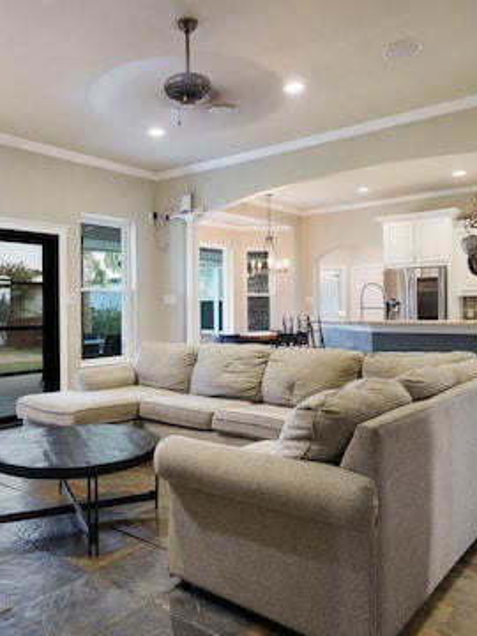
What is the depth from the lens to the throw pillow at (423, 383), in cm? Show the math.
Opposite edges: (406, 389), (454, 371)
Physical span across the view ≈ 22.5 cm
Apparent span = sqrt((454 - 406)^2 + (389 - 371)^2) = 51 px
Focal length ≈ 540 px
Depth = focal length * physical span / apparent span = 540 * 22.5 / 51 = 238.2 cm
